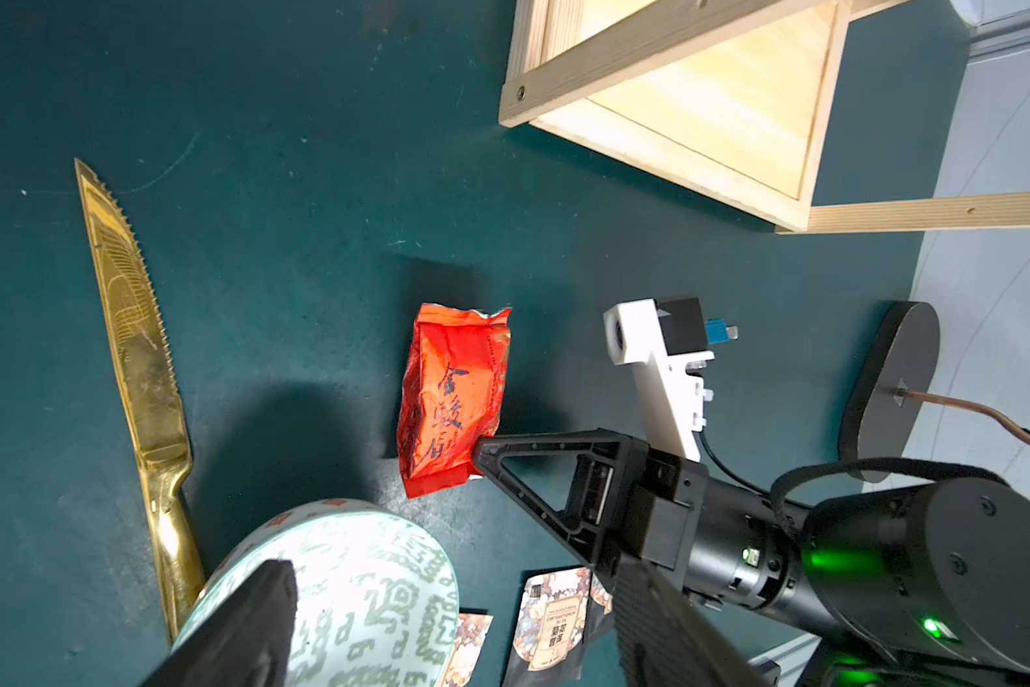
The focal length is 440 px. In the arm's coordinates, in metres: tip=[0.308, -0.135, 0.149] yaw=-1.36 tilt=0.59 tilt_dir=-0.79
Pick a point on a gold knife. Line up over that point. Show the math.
Gold knife: at (137, 342)
Spot straight below the gripper: (317, 407)
Offset right in the image ≈ -0.069 m
Offset up in the image ≈ 0.036 m
Image right, in the arm's axes = (cos(yaw), sin(yaw)) = (cos(-1.36), sin(-1.36)) = (0.209, -0.978)
Image up, in the arm's axes = (-sin(yaw), cos(yaw)) = (0.978, 0.209)
Move = offset right × image right + offset up × image up = -0.069 × (0.209, -0.978) + 0.036 × (0.978, 0.209) = (0.021, 0.075) m
Goal = tip + move = (0.308, -0.135) + (0.021, 0.075) = (0.329, -0.060) m
Distance to move = √(0.021² + 0.075²) = 0.078 m
Already lined up (within 0.02 m)? 0.078 ≥ 0.02, so no
